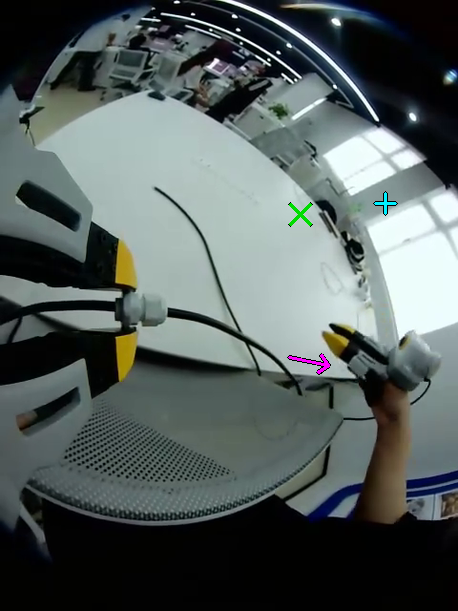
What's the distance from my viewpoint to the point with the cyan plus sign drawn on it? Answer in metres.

1.816 m.

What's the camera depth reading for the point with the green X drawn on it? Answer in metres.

0.909 m.

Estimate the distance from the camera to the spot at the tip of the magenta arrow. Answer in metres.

0.667 m.

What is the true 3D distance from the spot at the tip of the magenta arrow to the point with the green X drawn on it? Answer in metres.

0.736 m.

